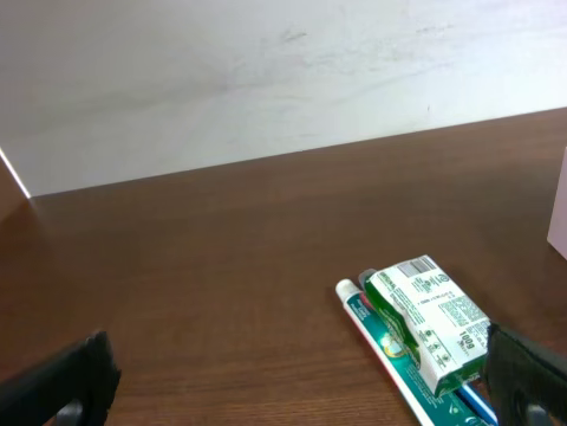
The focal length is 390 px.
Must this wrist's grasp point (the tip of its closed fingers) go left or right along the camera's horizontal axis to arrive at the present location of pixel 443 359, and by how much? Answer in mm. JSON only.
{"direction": "right", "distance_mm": 90}

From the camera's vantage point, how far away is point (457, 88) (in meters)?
0.56

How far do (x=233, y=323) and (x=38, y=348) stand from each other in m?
0.19

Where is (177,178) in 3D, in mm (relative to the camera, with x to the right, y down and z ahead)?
(-174, -58, 646)

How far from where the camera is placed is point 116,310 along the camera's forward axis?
0.39 meters

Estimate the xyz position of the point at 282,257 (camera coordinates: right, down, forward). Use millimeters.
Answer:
(0, 46, 403)

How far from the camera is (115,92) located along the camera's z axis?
0.60 meters

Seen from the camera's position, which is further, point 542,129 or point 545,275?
point 542,129

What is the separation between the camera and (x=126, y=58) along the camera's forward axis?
0.57 meters

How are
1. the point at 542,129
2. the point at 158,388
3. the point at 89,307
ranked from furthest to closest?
the point at 542,129 > the point at 89,307 > the point at 158,388

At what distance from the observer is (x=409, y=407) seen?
24.0 centimetres

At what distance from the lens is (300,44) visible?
542 millimetres

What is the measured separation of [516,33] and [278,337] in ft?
1.70

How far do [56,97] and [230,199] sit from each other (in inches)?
12.99

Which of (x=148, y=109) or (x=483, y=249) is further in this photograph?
(x=148, y=109)

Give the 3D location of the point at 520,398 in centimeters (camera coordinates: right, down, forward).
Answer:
(5.1, 3.9, 7.8)

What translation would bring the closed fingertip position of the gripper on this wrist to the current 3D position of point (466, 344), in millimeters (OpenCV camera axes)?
(105, 45, 128)

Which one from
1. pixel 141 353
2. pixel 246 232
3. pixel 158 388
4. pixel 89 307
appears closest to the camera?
pixel 158 388

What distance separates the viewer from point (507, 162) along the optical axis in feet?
1.51

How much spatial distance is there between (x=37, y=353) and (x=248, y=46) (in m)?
0.45

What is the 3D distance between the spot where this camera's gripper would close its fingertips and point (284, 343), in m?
0.22

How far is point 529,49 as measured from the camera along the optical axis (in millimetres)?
519

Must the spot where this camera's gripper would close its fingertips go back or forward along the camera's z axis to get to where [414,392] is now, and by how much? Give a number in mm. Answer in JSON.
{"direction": "forward", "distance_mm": 140}

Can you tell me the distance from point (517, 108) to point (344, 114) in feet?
0.87

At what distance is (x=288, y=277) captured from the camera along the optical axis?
373 millimetres

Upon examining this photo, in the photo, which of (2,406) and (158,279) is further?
(158,279)

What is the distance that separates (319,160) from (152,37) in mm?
295
